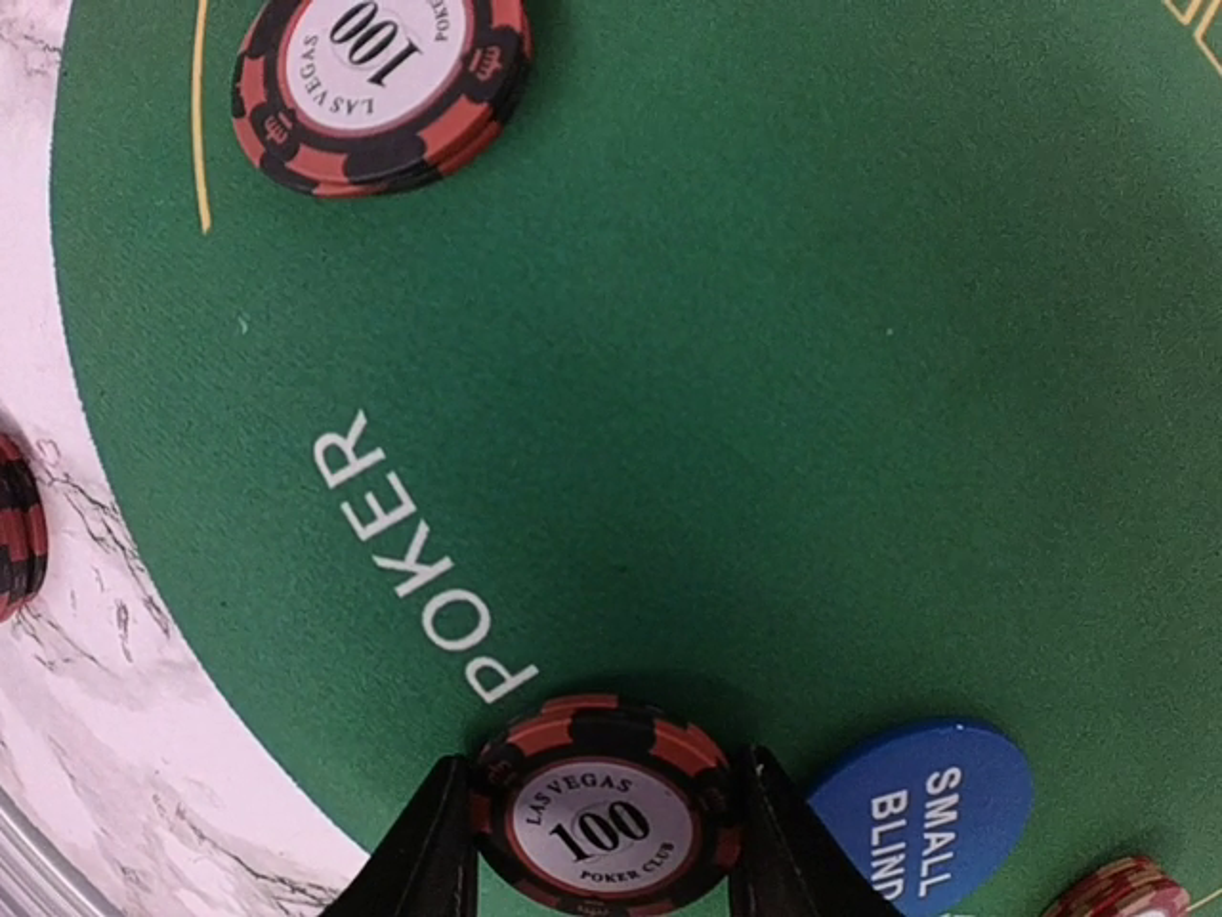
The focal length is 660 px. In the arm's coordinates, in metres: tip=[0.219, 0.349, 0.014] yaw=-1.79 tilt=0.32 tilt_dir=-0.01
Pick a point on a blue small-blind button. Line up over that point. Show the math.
Blue small-blind button: pixel (921, 814)
Where the gripper would land: (602, 787)
Gap right in the image: about 0.053 m
Gap up in the image: about -0.008 m
Image right, in the arm's axes = (cos(yaw), sin(yaw)) = (cos(-1.79), sin(-1.79)) = (-0.217, -0.976)
Image up, in the arm's axes = (-sin(yaw), cos(yaw)) = (0.976, -0.217)
Move = gap right * image right + gap up * image up = 0.053 * (-0.217, -0.976) + (-0.008) * (0.976, -0.217) = (-0.019, -0.050) m
Goal = tip + move = (0.219, 0.349) + (-0.019, -0.050) = (0.200, 0.299) m
Distance to move = sqrt((-0.019)^2 + (-0.050)^2) = 0.053 m
Lined up before the move (within 0.02 m)? 0.053 >= 0.02, so no
